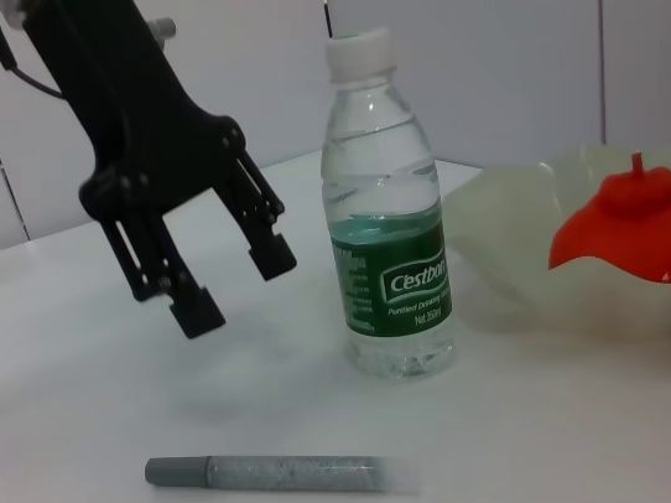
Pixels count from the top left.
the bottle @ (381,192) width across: 5.8 cm
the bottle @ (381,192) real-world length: 18.0 cm
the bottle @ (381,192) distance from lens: 37.1 cm
